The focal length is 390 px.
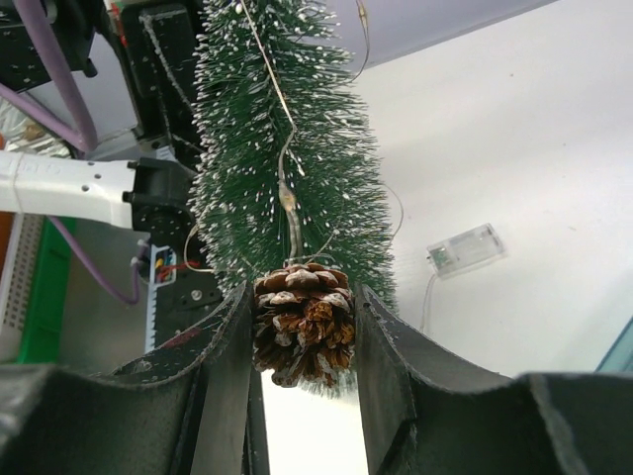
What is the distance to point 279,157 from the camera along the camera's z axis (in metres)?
0.17

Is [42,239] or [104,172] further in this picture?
[42,239]

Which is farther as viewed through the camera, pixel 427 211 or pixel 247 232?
pixel 427 211

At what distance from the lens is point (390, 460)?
0.08 m

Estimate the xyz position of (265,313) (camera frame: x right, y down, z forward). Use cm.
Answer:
(-1.7, 2.5, 13.3)

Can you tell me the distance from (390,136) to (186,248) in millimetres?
325

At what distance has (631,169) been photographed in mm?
437

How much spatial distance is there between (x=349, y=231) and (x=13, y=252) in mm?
508

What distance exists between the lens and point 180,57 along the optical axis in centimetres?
20.2

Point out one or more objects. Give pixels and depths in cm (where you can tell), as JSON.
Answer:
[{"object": "clear battery box", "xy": [465, 247]}, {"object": "brown frosted pine cone", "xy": [303, 332], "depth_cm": 12.6}, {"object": "tree", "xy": [287, 168], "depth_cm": 17.3}]

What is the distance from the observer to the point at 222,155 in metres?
0.17

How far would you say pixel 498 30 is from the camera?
59.3cm

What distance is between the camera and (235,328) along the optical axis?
10.3cm

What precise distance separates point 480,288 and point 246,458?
312 mm

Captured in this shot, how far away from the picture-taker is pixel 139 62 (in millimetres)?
206

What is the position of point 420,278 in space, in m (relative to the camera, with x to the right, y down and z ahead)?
(0.122, 0.044, 0.452)

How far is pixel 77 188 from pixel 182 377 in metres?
0.42

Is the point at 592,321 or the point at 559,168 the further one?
the point at 559,168
